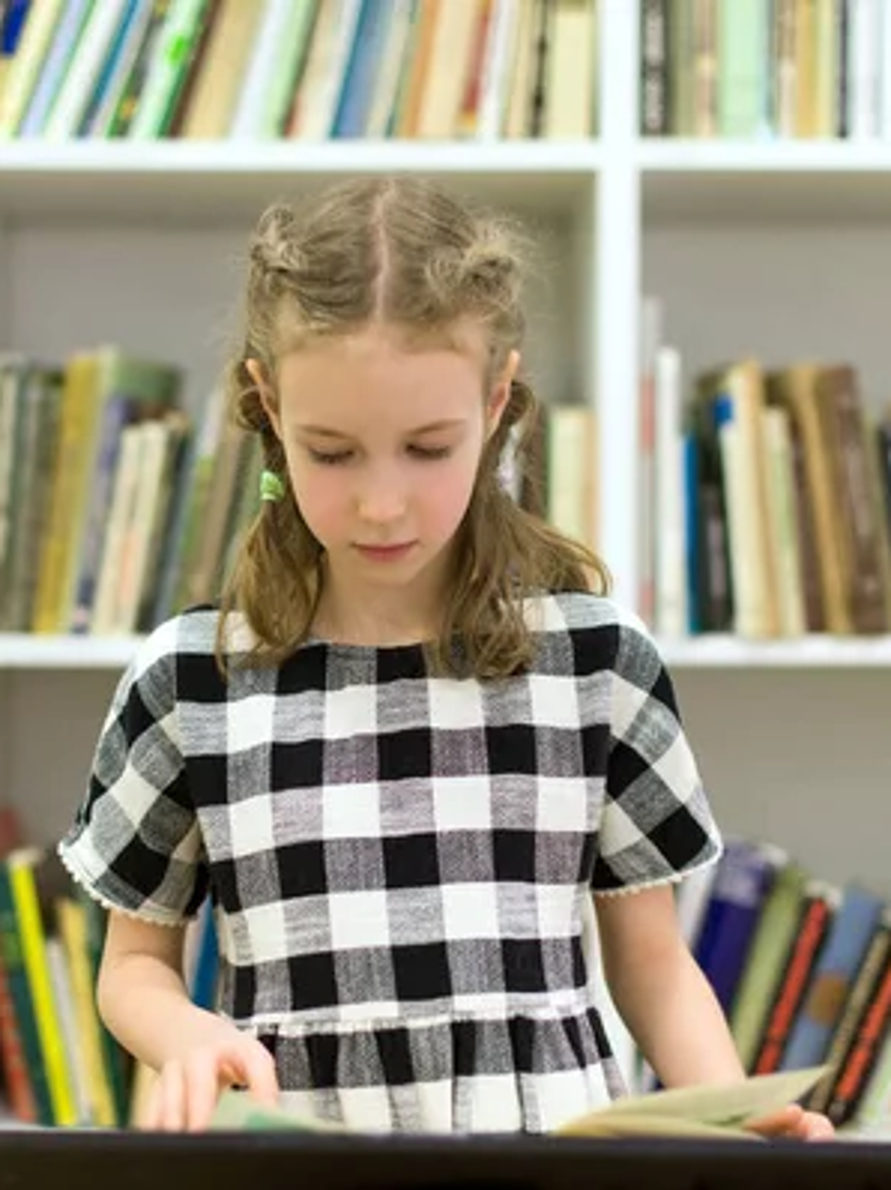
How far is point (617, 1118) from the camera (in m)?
0.786
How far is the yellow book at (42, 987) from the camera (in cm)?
184.6
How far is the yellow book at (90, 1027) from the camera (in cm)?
184.4
